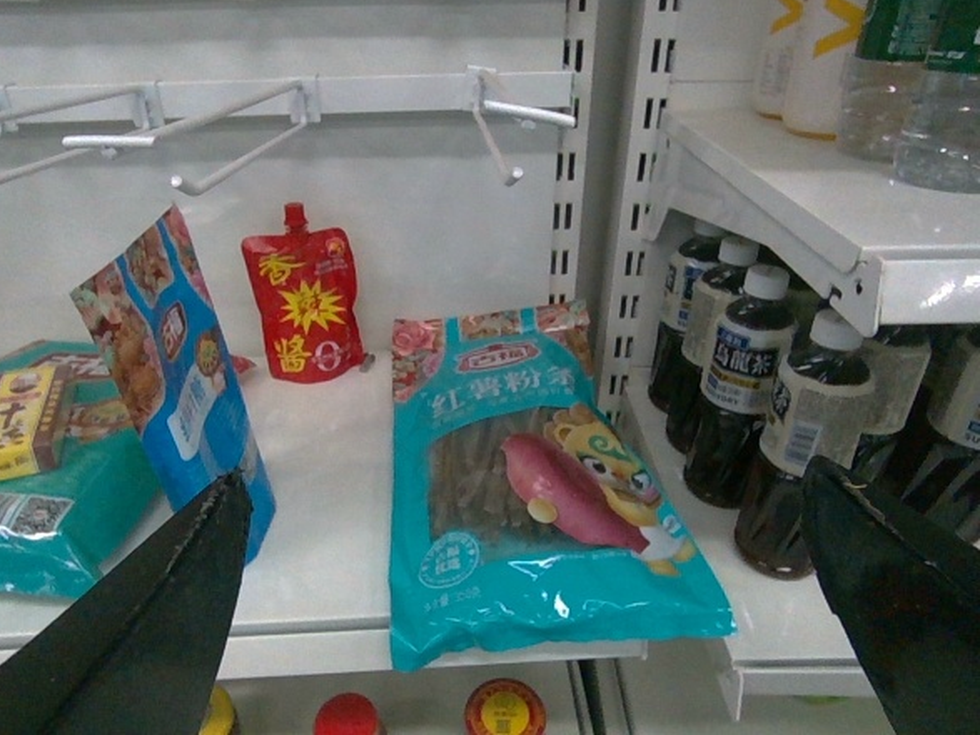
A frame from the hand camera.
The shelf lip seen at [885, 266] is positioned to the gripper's right.
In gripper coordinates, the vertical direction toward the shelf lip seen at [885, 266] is down.
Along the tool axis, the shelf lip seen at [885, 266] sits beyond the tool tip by 0.199 m.
